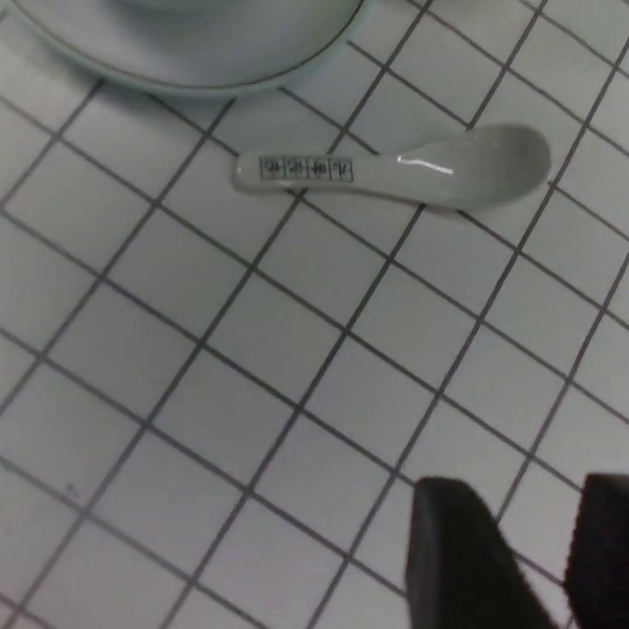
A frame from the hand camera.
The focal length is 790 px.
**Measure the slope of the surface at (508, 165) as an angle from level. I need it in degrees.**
29 deg.

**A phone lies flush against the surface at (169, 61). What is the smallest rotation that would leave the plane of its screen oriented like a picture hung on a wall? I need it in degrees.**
74 deg.

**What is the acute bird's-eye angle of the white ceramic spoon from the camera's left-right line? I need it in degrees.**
3 deg.

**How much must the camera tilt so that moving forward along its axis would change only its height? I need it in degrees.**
23 deg.

